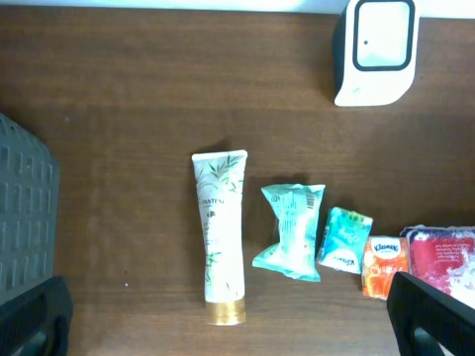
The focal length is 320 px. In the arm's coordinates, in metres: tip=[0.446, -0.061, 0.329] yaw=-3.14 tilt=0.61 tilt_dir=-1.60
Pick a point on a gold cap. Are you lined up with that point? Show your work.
Gold cap: at (226, 312)
Spot straight below the gripper: (225, 243)
Gap right in the picture ≈ 0.002 m
Gap up in the picture ≈ -0.081 m
Picture right, in the arm's axes = (cos(yaw), sin(yaw)) = (cos(-3.14), sin(-3.14)) = (-1.000, -0.002)
Picture up, in the arm's axes = (-sin(yaw), cos(yaw)) = (0.002, -1.000)
Move = gap right × picture right + gap up × picture up = 0.002 × (-1.000, -0.002) + (-0.081) × (0.002, -1.000) = (-0.002, 0.081) m
New position = tip + move = (0.446, -0.061) + (-0.002, 0.081) = (0.444, 0.020) m
Distance to move = √((-0.002)² + 0.081²) = 0.081 m
Lined up (within 0.02 m)? 0.081 ≥ 0.02, so no
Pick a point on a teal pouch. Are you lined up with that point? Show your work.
Teal pouch: at (294, 199)
Spot straight below the gripper: (225, 243)
Gap right in the picture ≈ 0.084 m
Gap up in the picture ≈ 0.054 m
Picture right, in the arm's axes = (cos(yaw), sin(yaw)) = (cos(-3.14), sin(-3.14)) = (-1.000, -0.002)
Picture up, in the arm's axes = (-sin(yaw), cos(yaw)) = (0.002, -1.000)
Move = gap right × picture right + gap up × picture up = 0.084 × (-1.000, -0.002) + 0.054 × (0.002, -1.000) = (-0.084, -0.054) m
New position = tip + move = (0.446, -0.061) + (-0.084, -0.054) = (0.362, -0.115) m
Distance to move = √((-0.084)² + (-0.054)²) = 0.100 m
Lined up (within 0.02 m)? 0.100 ≥ 0.02, so no
